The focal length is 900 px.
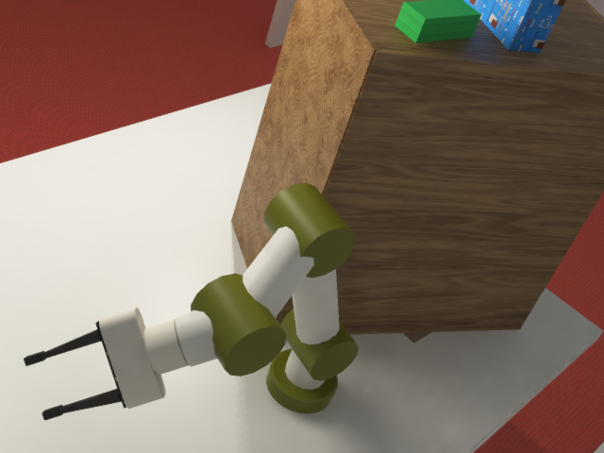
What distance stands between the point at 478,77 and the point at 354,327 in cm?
51.8

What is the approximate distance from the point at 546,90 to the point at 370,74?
29.3 centimetres

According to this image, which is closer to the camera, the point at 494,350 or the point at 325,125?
the point at 325,125

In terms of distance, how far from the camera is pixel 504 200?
1477 mm

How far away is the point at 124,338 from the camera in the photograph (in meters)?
1.100

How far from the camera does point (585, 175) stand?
1.492m

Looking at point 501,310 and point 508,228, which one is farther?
point 501,310

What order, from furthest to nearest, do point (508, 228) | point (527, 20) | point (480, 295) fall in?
point (480, 295), point (508, 228), point (527, 20)

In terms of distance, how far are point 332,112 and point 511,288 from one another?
21.34 inches

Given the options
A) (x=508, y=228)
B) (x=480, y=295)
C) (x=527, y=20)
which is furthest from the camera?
(x=480, y=295)

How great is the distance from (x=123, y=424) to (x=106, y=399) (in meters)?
0.224

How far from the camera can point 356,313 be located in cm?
156.5

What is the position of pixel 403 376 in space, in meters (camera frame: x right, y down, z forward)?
(0.175, 0.258, 1.558)

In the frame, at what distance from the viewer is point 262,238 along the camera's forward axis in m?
1.587

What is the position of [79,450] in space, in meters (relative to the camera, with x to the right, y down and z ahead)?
(-0.313, 0.315, 1.269)

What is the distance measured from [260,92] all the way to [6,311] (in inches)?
36.91

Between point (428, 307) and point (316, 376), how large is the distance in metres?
0.322

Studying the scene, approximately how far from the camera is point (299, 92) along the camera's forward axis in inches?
56.85

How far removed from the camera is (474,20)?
1.302 meters

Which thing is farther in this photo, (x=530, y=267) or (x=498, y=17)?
(x=530, y=267)

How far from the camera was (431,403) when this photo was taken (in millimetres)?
1527

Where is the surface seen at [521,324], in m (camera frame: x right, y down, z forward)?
(0.421, 0.187, 1.730)

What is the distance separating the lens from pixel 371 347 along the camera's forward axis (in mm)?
1590
